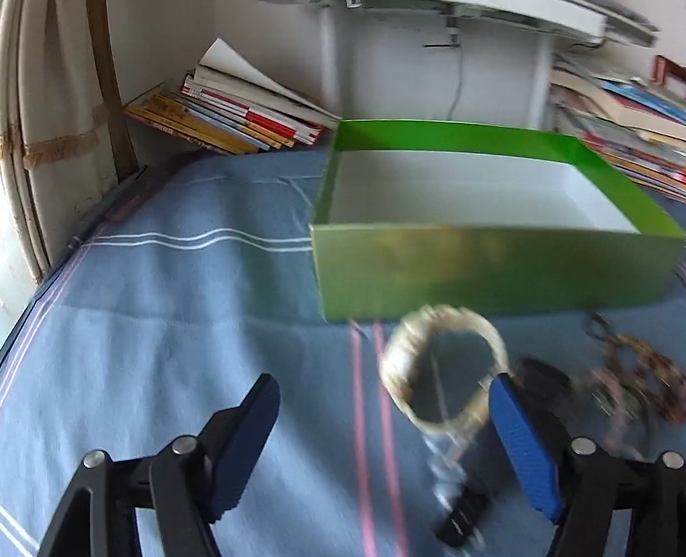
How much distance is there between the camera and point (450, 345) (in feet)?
0.656

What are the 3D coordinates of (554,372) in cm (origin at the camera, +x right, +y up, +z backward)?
(10.4, -4.6, -14.1)

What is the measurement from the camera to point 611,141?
13.05 inches

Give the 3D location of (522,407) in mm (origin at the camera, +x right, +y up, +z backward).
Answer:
(47, -34, -76)

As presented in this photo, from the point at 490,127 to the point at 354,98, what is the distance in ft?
1.015

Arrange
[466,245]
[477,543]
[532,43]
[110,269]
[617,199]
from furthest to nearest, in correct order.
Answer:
[532,43], [110,269], [617,199], [466,245], [477,543]

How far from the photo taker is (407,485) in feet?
0.457

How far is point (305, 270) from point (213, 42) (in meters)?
0.502

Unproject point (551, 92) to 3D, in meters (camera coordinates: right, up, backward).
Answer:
(0.329, 0.311, -0.418)

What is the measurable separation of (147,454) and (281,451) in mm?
84

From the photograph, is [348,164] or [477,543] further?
[348,164]

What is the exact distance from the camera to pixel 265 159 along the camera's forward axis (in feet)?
1.405

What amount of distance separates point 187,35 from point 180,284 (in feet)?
1.637

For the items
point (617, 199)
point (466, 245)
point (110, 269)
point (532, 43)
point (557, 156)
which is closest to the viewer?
point (466, 245)

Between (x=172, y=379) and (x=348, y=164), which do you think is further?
(x=348, y=164)

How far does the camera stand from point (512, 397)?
0.082 metres

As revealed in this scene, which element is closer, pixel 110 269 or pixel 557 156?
pixel 110 269

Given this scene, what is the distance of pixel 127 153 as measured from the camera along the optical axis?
40.1 cm

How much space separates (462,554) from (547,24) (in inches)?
16.75

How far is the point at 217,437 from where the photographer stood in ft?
0.236

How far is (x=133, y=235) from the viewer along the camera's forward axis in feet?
1.081

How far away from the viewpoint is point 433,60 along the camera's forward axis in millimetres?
483

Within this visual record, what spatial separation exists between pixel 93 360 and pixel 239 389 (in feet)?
0.443
